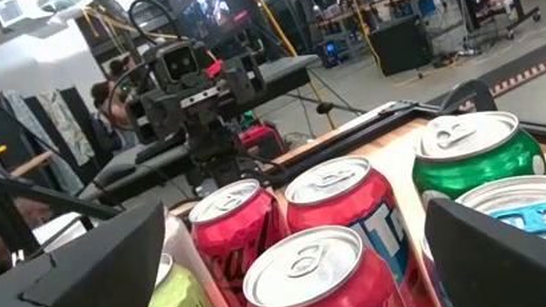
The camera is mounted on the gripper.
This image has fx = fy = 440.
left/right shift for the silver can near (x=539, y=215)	right 83mm
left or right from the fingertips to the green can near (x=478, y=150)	right
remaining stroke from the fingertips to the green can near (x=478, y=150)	95mm
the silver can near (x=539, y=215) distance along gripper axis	31mm
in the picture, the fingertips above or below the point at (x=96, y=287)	above
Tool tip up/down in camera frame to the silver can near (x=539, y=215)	down
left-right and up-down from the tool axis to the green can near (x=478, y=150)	right 93mm, then down 20mm
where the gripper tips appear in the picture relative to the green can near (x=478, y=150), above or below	below
